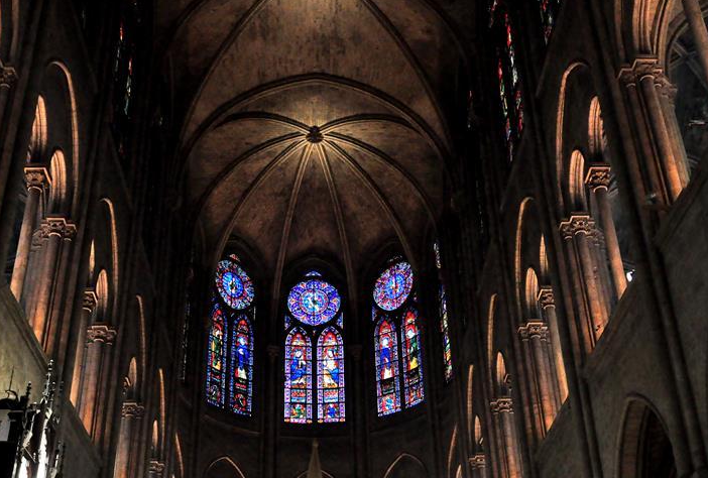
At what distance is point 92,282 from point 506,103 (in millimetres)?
10917

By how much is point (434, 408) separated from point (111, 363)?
14157mm

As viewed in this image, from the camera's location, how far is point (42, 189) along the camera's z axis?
16.8 meters

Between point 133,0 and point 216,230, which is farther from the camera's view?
point 216,230

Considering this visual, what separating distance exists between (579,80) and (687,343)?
6782 mm

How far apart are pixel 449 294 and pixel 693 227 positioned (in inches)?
712

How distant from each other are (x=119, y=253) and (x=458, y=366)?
1180cm

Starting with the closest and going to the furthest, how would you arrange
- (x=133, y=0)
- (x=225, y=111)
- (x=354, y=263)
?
1. (x=133, y=0)
2. (x=225, y=111)
3. (x=354, y=263)

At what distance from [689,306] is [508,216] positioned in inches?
421

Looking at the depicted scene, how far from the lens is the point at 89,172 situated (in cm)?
1857

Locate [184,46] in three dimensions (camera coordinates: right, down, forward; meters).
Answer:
(-5.05, -5.71, 28.65)

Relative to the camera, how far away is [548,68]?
771 inches

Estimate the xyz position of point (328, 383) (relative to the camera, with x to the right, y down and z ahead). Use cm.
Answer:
(-94, 528, 3538)

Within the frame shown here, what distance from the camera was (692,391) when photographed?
1245 cm

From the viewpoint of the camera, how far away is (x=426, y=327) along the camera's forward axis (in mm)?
33542

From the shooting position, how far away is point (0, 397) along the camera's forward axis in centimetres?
1361

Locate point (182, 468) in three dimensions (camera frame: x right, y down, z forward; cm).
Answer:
(-543, 725, 3049)

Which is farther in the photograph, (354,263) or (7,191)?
(354,263)

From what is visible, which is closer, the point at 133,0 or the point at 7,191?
the point at 7,191

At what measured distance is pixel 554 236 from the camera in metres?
18.5

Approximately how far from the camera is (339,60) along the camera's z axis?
30348 mm

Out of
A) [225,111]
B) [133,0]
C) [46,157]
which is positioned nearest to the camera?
[46,157]

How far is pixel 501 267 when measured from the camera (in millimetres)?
23240
